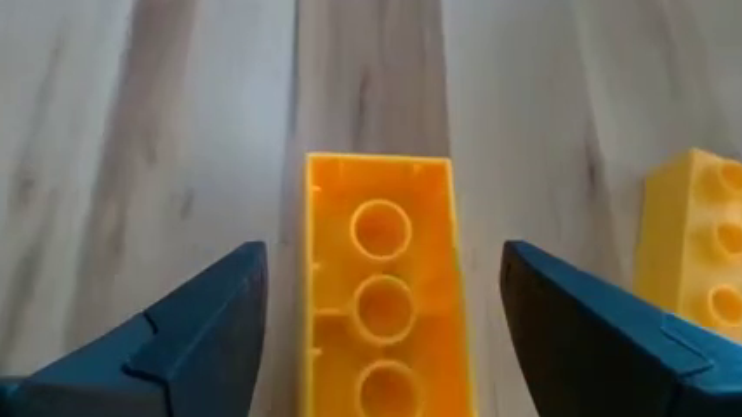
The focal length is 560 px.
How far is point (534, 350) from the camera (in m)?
0.09
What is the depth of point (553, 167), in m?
0.15
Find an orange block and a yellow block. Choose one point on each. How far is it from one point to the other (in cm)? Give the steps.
Orange block: at (377, 271), depth ≈ 11.4 cm
Yellow block: at (727, 254), depth ≈ 12.3 cm
Difference across the image ≈ 7.8 cm
Depth difference = 12.3 − 11.4 = 0.9 cm
Total distance = √(difference across the image² + depth difference²) = √(7.8² + 0.9²) = 7.9 cm
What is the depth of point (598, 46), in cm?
17.5
